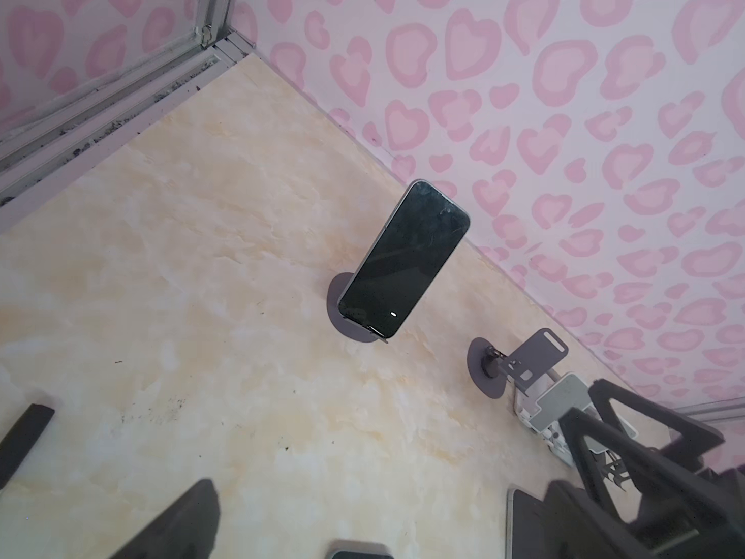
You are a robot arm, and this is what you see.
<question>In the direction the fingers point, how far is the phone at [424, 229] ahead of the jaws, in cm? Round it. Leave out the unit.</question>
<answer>26</answer>
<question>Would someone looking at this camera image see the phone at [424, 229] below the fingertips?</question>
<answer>no</answer>
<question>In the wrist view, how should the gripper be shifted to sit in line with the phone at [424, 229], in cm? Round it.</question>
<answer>right 4, then up 0</answer>
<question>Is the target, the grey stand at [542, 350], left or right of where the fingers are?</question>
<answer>right</answer>
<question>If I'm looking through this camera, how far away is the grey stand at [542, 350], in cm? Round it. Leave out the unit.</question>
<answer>44</answer>
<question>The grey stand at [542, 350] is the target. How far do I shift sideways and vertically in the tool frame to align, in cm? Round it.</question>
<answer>right 21, then down 16</answer>
